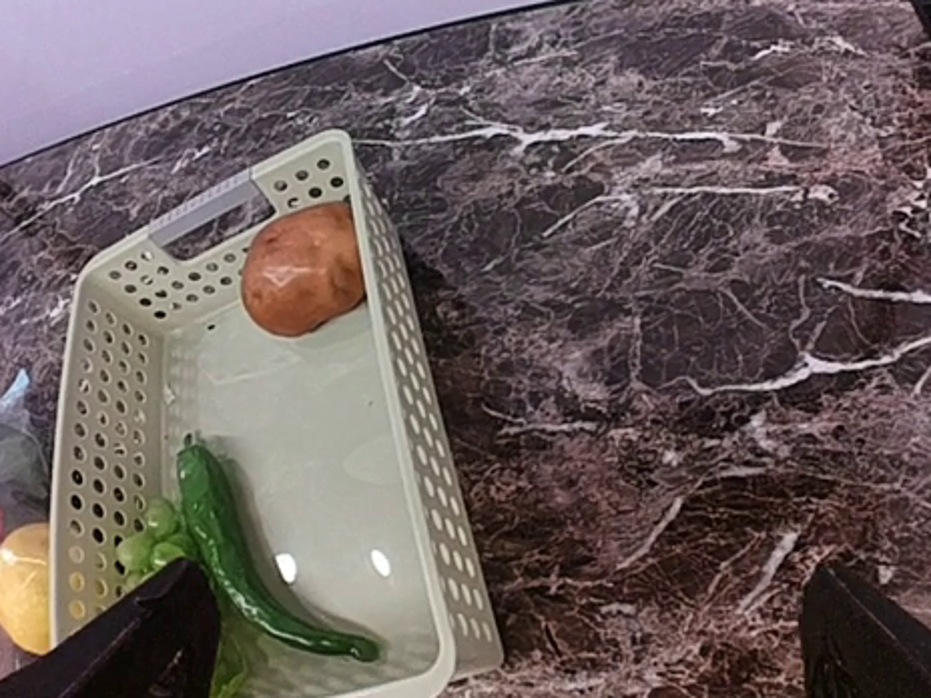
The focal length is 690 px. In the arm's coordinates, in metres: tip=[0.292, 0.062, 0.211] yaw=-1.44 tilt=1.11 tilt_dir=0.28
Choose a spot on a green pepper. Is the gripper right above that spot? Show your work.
Green pepper: at (211, 512)
Spot straight below the gripper: (656, 663)
Gap right in the picture ≈ -0.219 m
Gap up in the picture ≈ 0.073 m
Picture right, in the arm's axes = (cos(yaw), sin(yaw)) = (cos(-1.44), sin(-1.44)) = (0.130, -0.991)
Picture up, in the arm's axes = (-sin(yaw), cos(yaw)) = (0.991, 0.130)
Move = gap right × picture right + gap up × picture up = -0.219 × (0.130, -0.991) + 0.073 × (0.991, 0.130) = (0.044, 0.227) m
Goal = tip + move = (0.292, 0.062) + (0.044, 0.227) = (0.336, 0.289) m
Length of the move = √(0.044² + 0.227²) = 0.231 m
Lined up (within 0.02 m)? 0.231 ≥ 0.02, so no
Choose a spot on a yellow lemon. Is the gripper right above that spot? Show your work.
Yellow lemon: at (19, 570)
Spot straight below the gripper: (656, 663)
Gap right in the picture ≈ -0.319 m
Gap up in the picture ≈ 0.021 m
Picture right, in the arm's axes = (cos(yaw), sin(yaw)) = (cos(-1.44), sin(-1.44)) = (0.130, -0.991)
Picture up, in the arm's axes = (-sin(yaw), cos(yaw)) = (0.991, 0.130)
Move = gap right × picture right + gap up × picture up = -0.319 × (0.130, -0.991) + 0.021 × (0.991, 0.130) = (-0.021, 0.319) m
Goal = tip + move = (0.292, 0.062) + (-0.021, 0.319) = (0.271, 0.381) m
Length of the move = √((-0.021)² + 0.319²) = 0.320 m
Lined up (within 0.02 m)? 0.320 ≥ 0.02, so no
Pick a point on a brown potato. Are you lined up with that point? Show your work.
Brown potato: at (299, 281)
Spot straight below the gripper: (656, 663)
Gap right in the picture ≈ -0.163 m
Gap up in the picture ≈ 0.191 m
Picture right, in the arm's axes = (cos(yaw), sin(yaw)) = (cos(-1.44), sin(-1.44)) = (0.130, -0.991)
Picture up, in the arm's axes = (-sin(yaw), cos(yaw)) = (0.991, 0.130)
Move = gap right × picture right + gap up × picture up = -0.163 × (0.130, -0.991) + 0.191 × (0.991, 0.130) = (0.168, 0.186) m
Goal = tip + move = (0.292, 0.062) + (0.168, 0.186) = (0.460, 0.248) m
Length of the move = √(0.168² + 0.186²) = 0.251 m
Lined up (within 0.02 m)? 0.251 ≥ 0.02, so no
